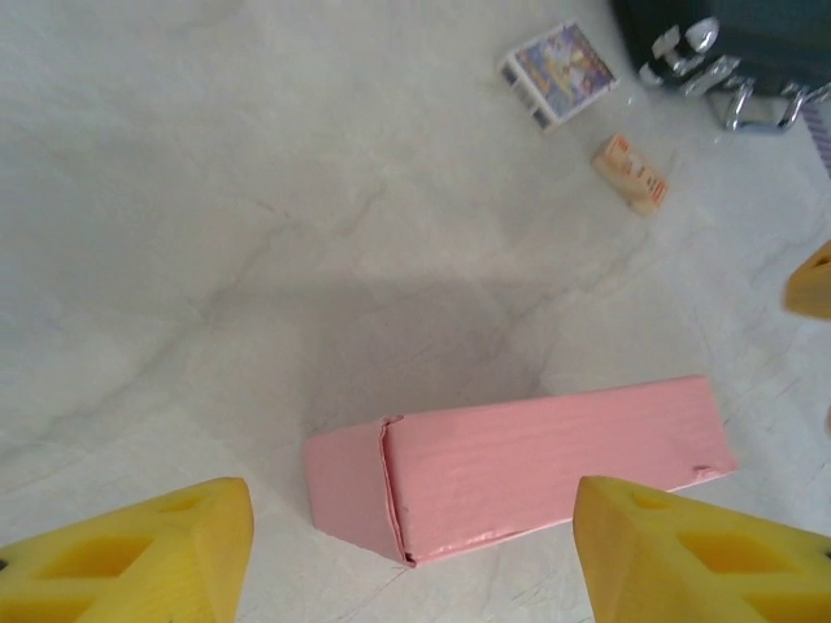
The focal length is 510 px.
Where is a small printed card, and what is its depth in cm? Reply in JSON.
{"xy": [558, 72], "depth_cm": 35.9}
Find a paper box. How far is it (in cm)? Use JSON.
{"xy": [520, 461], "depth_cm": 16.6}
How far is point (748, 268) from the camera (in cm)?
42.7
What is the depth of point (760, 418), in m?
0.38
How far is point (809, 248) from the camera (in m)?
0.48
